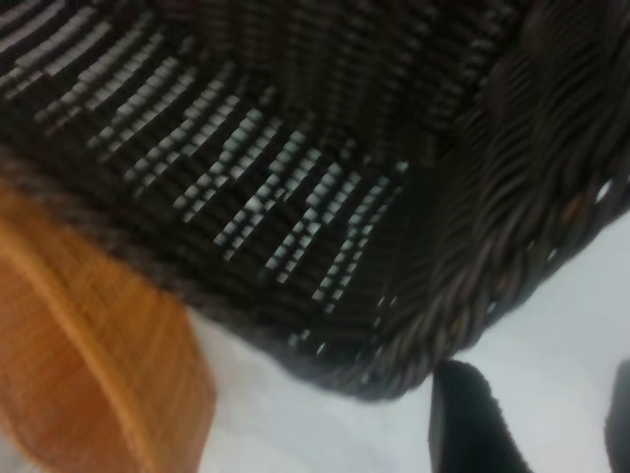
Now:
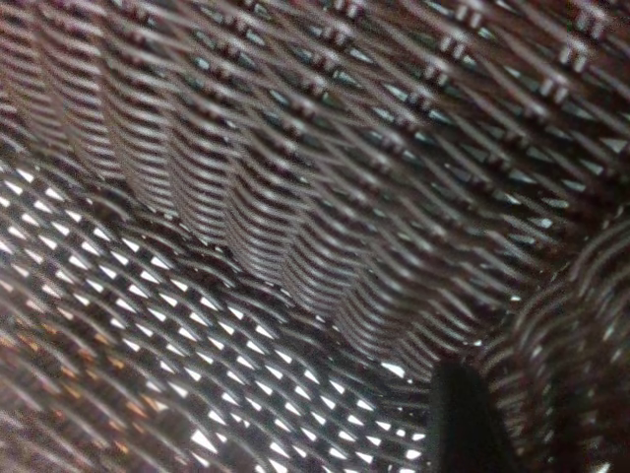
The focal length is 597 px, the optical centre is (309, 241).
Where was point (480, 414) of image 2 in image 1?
on the gripper
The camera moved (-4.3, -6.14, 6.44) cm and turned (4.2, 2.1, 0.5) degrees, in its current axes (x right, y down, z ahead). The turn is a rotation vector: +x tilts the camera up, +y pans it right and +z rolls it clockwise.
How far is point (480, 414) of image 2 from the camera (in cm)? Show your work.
Same point in image 1: it moves with the camera, so can't triangulate
Depth by eye ≈ 10.1 cm
